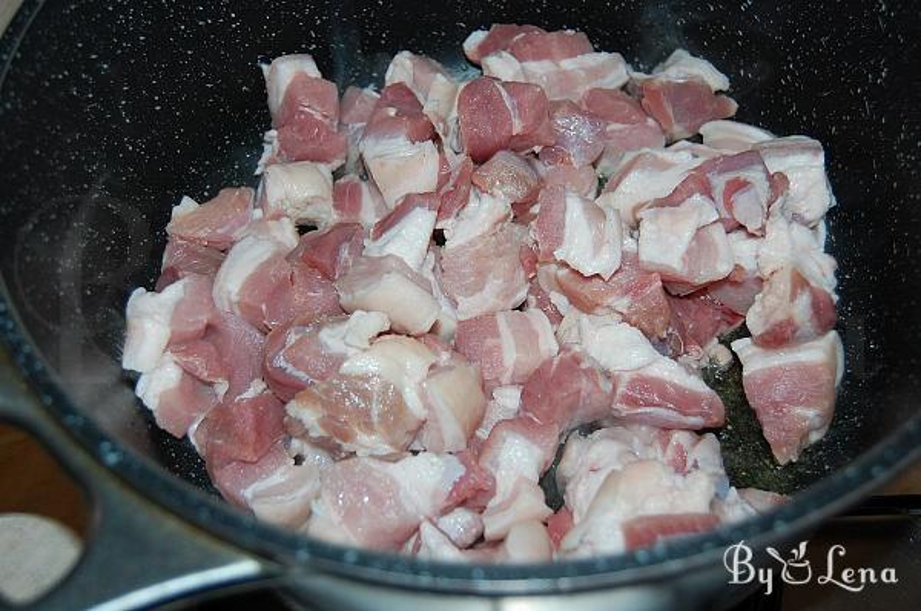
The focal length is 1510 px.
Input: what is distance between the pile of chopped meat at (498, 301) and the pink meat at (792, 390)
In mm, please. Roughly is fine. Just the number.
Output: 91
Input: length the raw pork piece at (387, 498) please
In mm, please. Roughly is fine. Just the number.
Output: 48
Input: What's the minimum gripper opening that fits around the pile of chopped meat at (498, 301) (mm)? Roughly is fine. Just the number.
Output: 214
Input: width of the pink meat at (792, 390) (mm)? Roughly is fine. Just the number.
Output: 34
